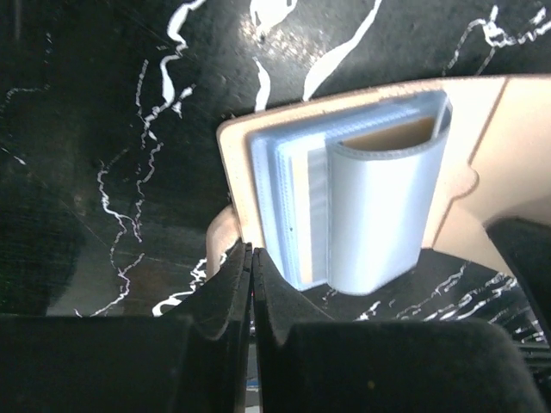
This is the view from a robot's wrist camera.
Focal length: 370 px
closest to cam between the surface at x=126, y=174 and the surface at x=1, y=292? the surface at x=126, y=174
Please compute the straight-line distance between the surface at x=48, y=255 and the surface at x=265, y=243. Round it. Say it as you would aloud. nine centimetres
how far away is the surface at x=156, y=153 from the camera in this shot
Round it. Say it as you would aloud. thirteen centimetres
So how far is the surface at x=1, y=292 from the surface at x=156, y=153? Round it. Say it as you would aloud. eleven centimetres
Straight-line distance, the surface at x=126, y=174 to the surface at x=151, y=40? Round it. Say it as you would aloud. five centimetres
